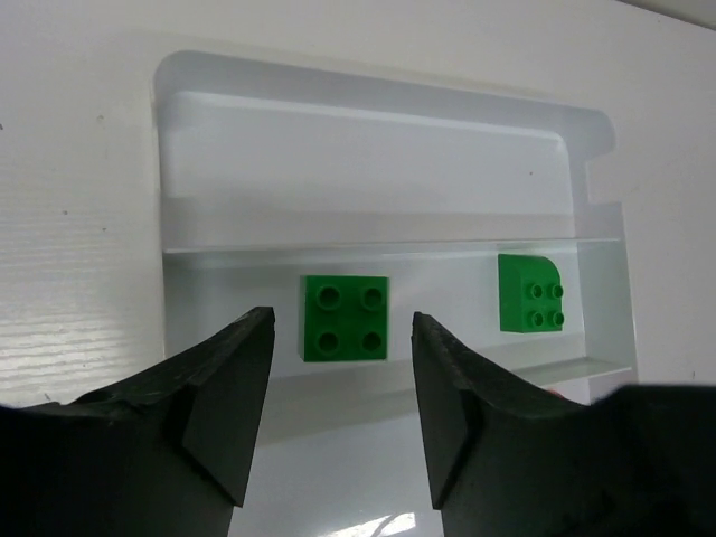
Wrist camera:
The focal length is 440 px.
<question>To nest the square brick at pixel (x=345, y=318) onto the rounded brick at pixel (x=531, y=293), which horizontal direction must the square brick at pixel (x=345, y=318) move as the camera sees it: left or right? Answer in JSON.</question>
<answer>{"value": "right"}</answer>
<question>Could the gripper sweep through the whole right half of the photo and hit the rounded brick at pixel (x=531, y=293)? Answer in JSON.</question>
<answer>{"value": "yes"}</answer>
